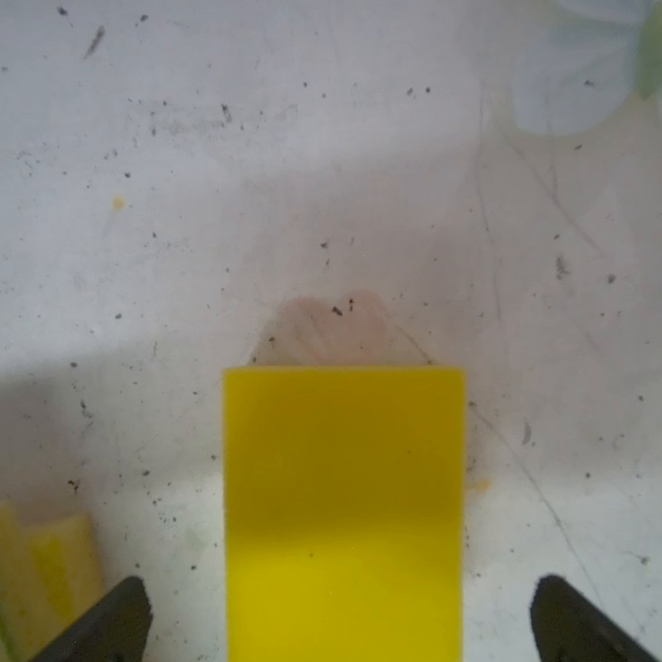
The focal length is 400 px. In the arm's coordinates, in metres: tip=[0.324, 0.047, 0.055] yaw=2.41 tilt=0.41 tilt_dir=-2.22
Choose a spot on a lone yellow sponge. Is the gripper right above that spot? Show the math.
Lone yellow sponge: at (343, 518)
Where the gripper would land: (346, 551)
Error right in the picture ≈ -0.001 m
Error up in the picture ≈ 0.009 m
Picture right, in the arm's axes = (cos(yaw), sin(yaw)) = (cos(2.41), sin(2.41)) = (-0.744, 0.668)
Picture up, in the arm's axes = (-sin(yaw), cos(yaw)) = (-0.668, -0.744)
Move = error right · picture right + error up · picture up = -0.001 · (-0.744, 0.668) + 0.009 · (-0.668, -0.744) = (-0.005, -0.007) m
New position = tip + move = (0.324, 0.047) + (-0.005, -0.007) = (0.319, 0.040) m
Distance to move = √((-0.005)² + (-0.007)²) = 0.009 m
Lined up (within 0.02 m)? 0.009 < 0.02, so yes
